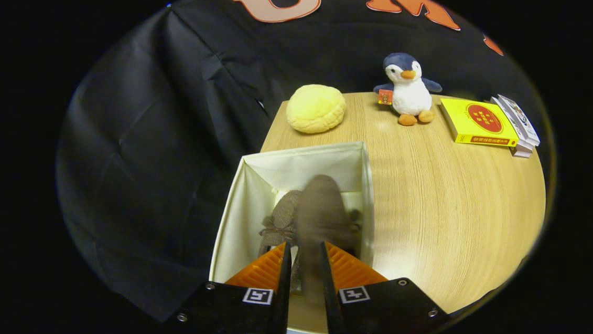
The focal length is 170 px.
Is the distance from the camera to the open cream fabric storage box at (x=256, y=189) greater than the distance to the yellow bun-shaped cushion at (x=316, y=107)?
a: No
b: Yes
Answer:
a
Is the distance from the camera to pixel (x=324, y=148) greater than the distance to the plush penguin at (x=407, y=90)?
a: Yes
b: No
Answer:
b
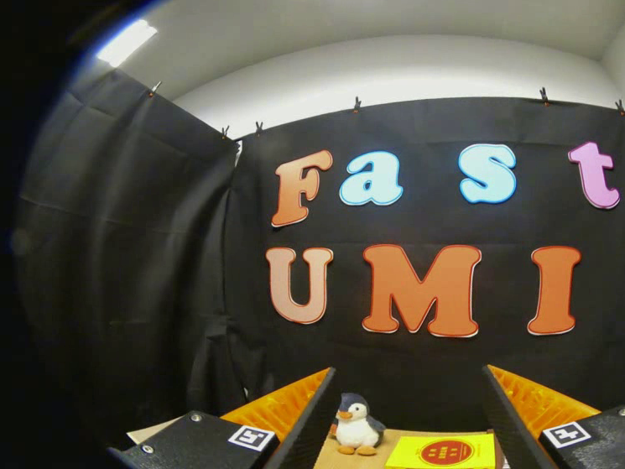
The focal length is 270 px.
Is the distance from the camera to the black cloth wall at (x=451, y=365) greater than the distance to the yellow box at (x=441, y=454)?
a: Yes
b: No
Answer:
a
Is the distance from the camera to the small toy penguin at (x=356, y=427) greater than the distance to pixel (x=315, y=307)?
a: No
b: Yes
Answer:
a
